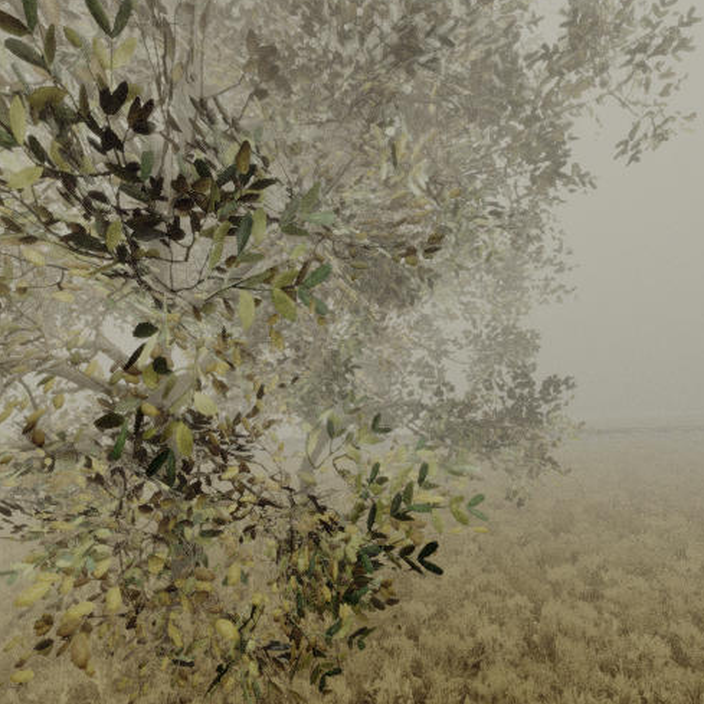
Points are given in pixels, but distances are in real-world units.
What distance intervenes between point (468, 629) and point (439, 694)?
188 centimetres

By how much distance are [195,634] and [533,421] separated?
29.9 ft

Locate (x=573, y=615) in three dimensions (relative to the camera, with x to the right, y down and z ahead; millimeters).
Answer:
(3354, 4022, 7107)

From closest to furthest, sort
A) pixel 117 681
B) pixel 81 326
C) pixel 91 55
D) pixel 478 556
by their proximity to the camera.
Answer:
1. pixel 91 55
2. pixel 117 681
3. pixel 478 556
4. pixel 81 326

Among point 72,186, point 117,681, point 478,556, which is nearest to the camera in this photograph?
point 72,186

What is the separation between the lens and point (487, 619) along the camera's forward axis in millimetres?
6760

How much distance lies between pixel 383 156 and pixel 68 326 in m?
8.32

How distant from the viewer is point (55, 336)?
7727mm

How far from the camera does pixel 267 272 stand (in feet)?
6.18

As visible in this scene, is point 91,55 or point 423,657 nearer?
point 91,55

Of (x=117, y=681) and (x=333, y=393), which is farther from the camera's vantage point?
(x=333, y=393)

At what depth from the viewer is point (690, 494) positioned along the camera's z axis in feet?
48.9

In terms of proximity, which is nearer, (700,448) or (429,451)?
(429,451)

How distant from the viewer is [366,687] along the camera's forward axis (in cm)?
539

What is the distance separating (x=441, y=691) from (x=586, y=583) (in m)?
4.90

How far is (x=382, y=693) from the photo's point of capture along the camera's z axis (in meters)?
5.22

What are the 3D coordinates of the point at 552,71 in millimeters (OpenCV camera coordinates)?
(2311, -3264, 5538)

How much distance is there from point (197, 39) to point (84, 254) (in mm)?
6350

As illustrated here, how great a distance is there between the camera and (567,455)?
21907 mm

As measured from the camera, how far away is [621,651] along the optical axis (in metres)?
6.23

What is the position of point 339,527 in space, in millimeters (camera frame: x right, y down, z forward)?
(-100, 1231, 3198)

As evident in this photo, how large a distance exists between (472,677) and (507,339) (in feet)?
28.1

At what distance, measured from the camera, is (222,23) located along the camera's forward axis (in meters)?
5.59
